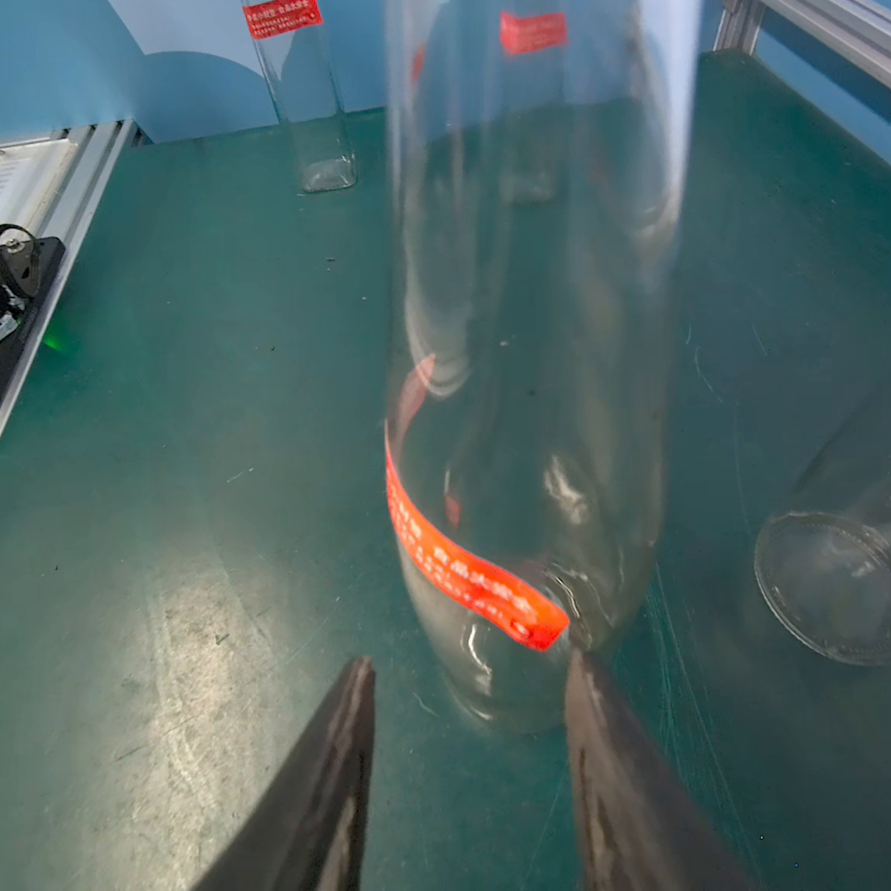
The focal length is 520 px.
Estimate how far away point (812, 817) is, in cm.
21.5
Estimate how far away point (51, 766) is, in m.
0.239
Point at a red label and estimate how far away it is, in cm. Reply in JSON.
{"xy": [291, 12], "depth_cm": 38.8}
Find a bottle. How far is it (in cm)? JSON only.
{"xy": [312, 78], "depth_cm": 42.8}
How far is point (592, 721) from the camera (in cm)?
7.8
